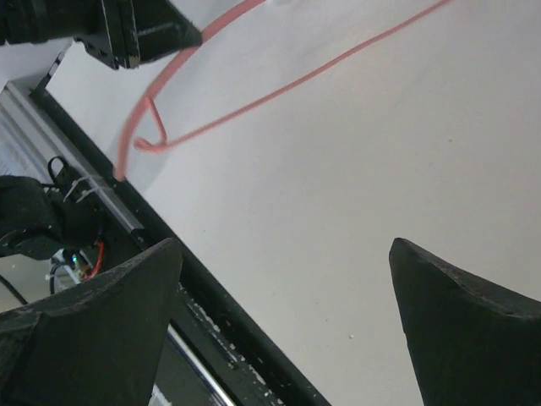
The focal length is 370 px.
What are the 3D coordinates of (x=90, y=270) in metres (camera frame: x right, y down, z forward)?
(-0.251, 0.094, 0.523)

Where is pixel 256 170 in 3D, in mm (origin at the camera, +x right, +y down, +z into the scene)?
(-16, -39, 435)

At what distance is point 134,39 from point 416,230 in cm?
30.2

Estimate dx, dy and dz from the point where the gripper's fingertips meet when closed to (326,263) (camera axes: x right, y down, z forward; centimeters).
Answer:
(5.5, 4.9, 24.4)

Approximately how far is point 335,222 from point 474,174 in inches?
5.74

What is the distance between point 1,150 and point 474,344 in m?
0.738

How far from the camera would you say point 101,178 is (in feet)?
1.754

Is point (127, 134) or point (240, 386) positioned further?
point (127, 134)

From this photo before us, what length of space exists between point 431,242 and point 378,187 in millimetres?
76

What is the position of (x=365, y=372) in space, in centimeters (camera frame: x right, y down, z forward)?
(9.8, 17.5, 37.0)

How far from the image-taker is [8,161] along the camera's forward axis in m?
0.611

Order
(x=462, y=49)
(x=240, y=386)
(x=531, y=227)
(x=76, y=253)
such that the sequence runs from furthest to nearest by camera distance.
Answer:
(x=76, y=253) > (x=240, y=386) > (x=462, y=49) > (x=531, y=227)

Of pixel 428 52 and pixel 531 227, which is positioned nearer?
pixel 531 227

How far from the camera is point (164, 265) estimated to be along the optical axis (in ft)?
0.425

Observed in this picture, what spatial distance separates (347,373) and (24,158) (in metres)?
0.574

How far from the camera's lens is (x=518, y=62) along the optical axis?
0.331m

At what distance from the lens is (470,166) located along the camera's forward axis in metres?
0.342

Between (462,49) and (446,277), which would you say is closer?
(446,277)

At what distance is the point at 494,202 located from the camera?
0.332 metres

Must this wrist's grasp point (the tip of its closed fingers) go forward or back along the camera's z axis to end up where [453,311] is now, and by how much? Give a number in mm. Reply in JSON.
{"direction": "back", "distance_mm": 59}

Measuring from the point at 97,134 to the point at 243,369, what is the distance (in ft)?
1.268

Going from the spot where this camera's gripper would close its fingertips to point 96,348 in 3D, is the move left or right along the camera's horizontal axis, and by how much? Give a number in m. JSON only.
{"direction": "left", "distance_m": 0.046}

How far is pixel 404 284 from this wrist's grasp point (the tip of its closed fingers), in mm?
48

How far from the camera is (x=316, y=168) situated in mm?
406

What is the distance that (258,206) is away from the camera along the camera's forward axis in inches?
16.99

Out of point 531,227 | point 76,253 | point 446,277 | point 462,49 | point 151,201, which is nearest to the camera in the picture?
point 446,277

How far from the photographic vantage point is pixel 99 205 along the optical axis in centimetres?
51.8
